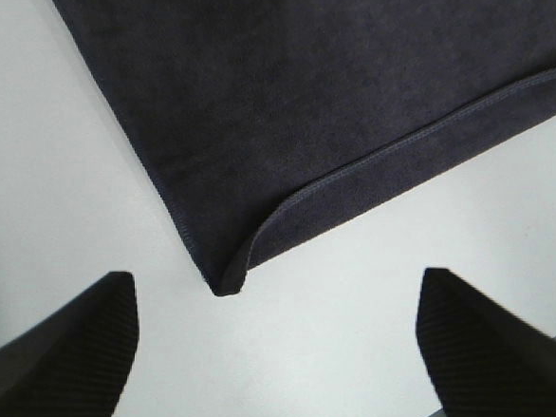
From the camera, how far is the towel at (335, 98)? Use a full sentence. The photo places the towel at (335, 98) at a depth of 28.7 centimetres.
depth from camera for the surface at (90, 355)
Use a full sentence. The surface at (90, 355) is at a depth of 9.4 centimetres.
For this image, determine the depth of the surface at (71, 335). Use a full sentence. The camera sees the surface at (71, 335) at a depth of 8.7 centimetres.
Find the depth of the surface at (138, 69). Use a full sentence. The camera sees the surface at (138, 69) at a depth of 26.7 centimetres.
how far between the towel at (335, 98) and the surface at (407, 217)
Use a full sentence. As the crow flies, the towel at (335, 98) to the surface at (407, 217) is 9.5 centimetres.
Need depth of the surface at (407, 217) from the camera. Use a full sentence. From the viewpoint of this photo, the surface at (407, 217) is 31.6 centimetres away.
